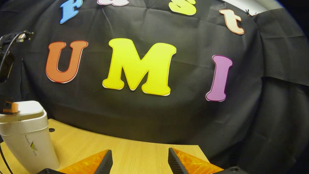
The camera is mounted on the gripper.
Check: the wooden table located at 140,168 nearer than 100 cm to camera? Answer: yes
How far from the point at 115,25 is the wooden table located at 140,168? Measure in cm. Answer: Approximately 87.7 cm.
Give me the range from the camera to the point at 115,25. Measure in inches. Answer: 23.7 in, roughly.
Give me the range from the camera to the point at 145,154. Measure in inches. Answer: 21.4 in, roughly.
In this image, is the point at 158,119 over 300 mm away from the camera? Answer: yes
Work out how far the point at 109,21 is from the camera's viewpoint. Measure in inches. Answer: Estimated at 23.6 in.
